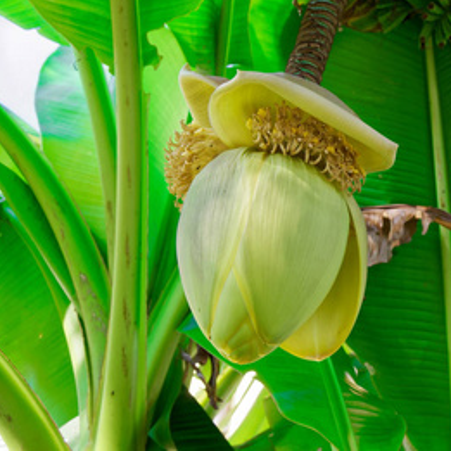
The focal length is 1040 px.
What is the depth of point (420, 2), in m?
1.065
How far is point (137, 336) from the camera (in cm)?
99.5
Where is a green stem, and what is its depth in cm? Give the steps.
Location: (101, 130)
Edge pixels: (90, 49), (111, 260)
Span in the image = sqrt((111 - 90)**2 + (260 - 49)**2) = 212 px
Physical span ~ 23.6 cm
Depth = focal length * physical span / span in the image = 1040 * 23.6 / 212 = 115.8 cm
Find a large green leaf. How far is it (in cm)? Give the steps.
Location: (71, 137)
Edge pixels: (50, 56), (102, 249)
Span in the image = sqrt((102 - 50)**2 + (249 - 56)**2) = 200 px
Physical span ~ 25.0 cm
Depth = focal length * physical span / span in the image = 1040 * 25.0 / 200 = 130.0 cm
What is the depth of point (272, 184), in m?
0.736
